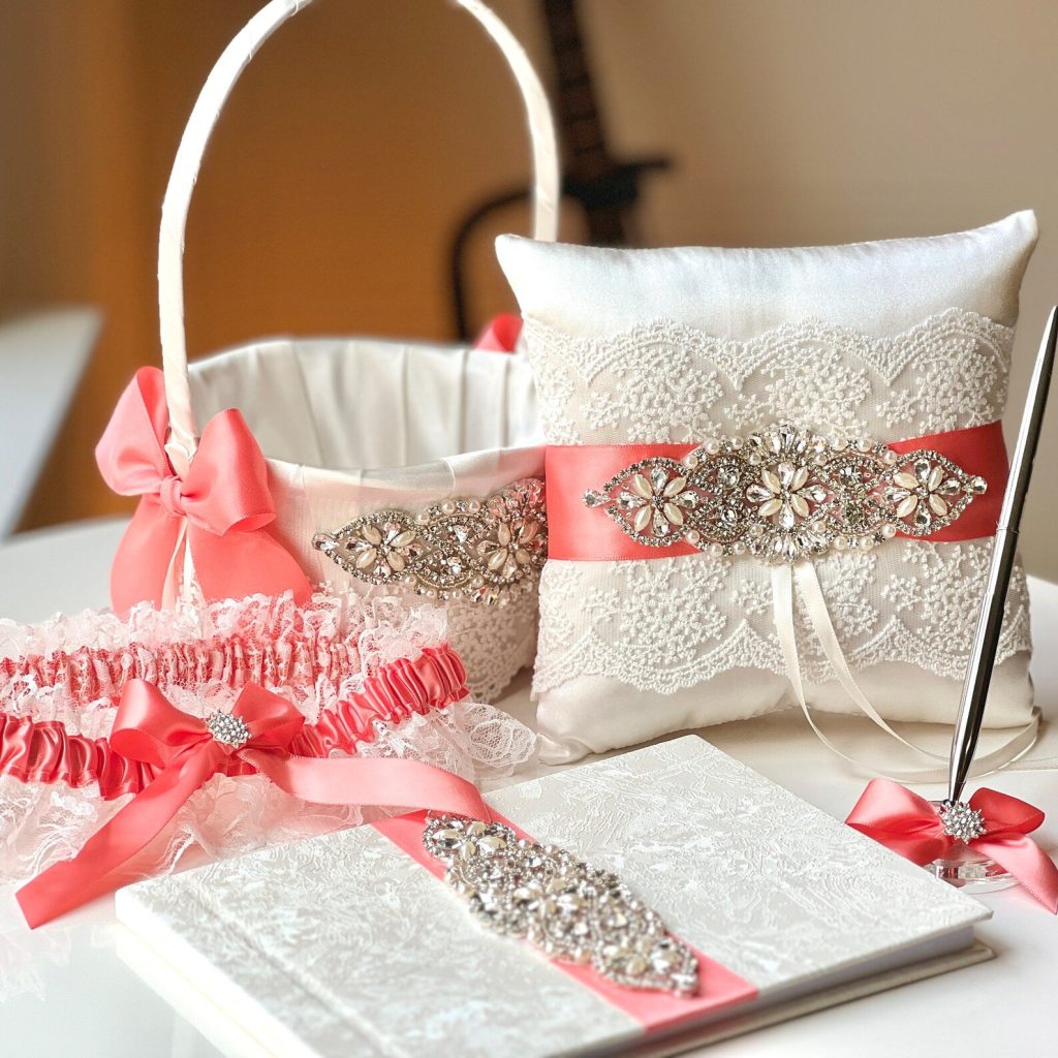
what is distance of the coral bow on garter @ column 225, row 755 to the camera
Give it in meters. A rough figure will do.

0.70 m

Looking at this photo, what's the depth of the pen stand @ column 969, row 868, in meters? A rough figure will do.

0.69 m

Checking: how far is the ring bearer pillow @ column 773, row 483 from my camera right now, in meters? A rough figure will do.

0.75 m

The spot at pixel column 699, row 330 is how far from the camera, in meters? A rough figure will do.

0.74 m

